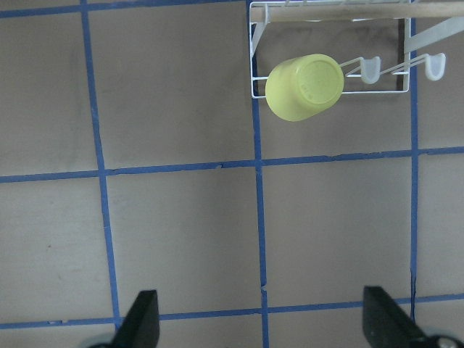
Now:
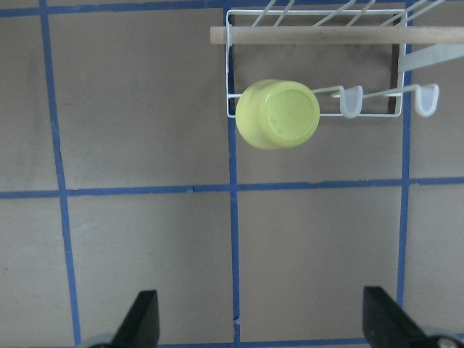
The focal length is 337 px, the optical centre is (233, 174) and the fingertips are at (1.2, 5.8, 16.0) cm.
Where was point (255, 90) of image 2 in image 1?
[284, 65]
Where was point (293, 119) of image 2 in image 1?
[321, 86]
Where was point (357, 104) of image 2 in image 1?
[376, 71]
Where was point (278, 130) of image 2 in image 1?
[308, 95]
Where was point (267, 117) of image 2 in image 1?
[299, 84]
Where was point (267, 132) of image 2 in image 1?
[299, 97]
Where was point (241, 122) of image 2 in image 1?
[271, 94]
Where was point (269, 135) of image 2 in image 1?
[300, 100]
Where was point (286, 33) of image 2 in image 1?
[314, 11]
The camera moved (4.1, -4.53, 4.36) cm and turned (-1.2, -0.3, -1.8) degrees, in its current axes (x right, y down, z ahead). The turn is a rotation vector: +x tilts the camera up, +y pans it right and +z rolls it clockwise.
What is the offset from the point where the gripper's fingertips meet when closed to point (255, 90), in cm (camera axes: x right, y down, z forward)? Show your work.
Same point in image 1: (284, 65)
Lens distortion: small
Without the rotation = (284, 65) rotated by (1.2, 0.3, 1.8) degrees = (290, 59)
Shift in x = 290 - 255 = 35 px
Pixels from centre = 290 - 233 = 57 px
Depth = (focal length · move right - pixels from centre · move ahead) / shift = (337 · 4.1 - 57 · 4.36) / 35 = (1381.7 - 248.52) / 35 = 1133.18 / 35 = 32.4 cm
Right of the camera = (x - centre x) · depth / focal length = (255 - 233) · 32.4 / 337 = 2.1 cm
Down from the camera = (y - centre y) · depth / focal length = (90 - 174) · 32.4 / 337 = -8.1 cm
Offset = (right, down, depth) - fingertips = (2.1, -8.1, 32.4) - (1.2, 5.8, 16.0) = (0.9, -13.9, 16.4) cm
Between the fingers? no
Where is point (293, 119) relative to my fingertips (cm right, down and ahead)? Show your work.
Same point in image 1: (321, 86)
Lens distortion: small
Without the rotation = (321, 86) rotated by (1.2, 0.3, 1.8) degrees = (326, 81)
Shift in y = 81 - 119 = -38 px
Pixels from centre = 81 - 174 = -93 px
Depth = (focal length · move down - pixels from centre · move ahead) / shift = (337 · (-4.53) - (-93) · 4.36) / (-38) = (-1526.61 - (-405.48)) / (-38) = -1121.13 / (-38) = 29.5 cm
Right of the camera = (x - centre x) · depth / focal length = (293 - 233) · 29.5 / 337 = 5.3 cm
Down from the camera = (y - centre y) · depth / focal length = (119 - 174) · 29.5 / 337 = -4.8 cm
Offset = (right, down, depth) - fingertips = (5.3, -4.8, 29.5) - (1.2, 5.8, 16.0) = (4.1, -10.6, 13.5) cm
Between the fingers? no
